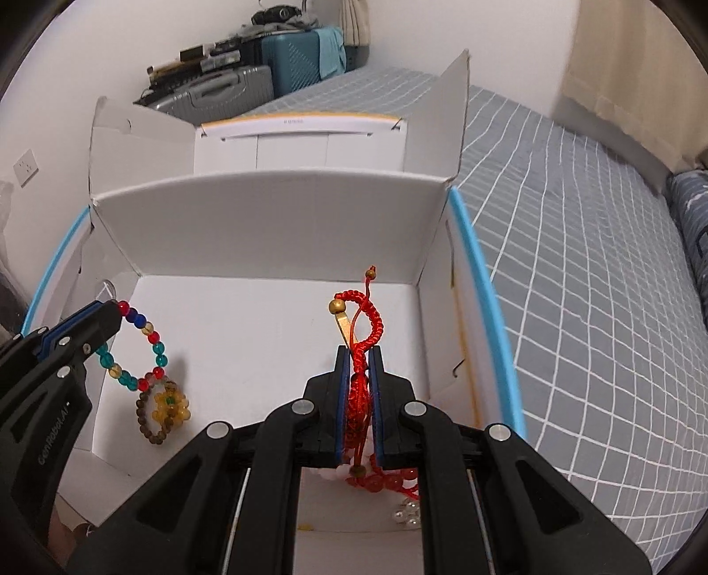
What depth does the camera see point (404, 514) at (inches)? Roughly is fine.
6 in
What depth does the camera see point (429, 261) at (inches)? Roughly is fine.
9 in
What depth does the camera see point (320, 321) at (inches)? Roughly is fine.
9 in
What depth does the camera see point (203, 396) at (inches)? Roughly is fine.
7 in
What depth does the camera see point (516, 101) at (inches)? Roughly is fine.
30 in
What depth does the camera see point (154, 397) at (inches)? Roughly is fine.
7 in
